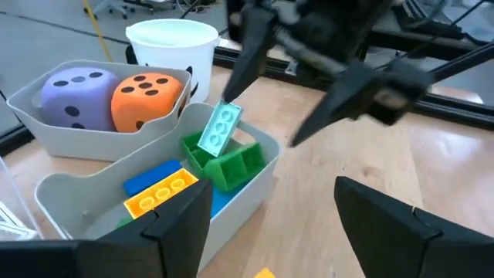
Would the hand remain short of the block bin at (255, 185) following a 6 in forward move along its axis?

No.

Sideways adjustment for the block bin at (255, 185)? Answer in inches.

0.2 in left.

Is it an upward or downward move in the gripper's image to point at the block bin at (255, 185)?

Down.

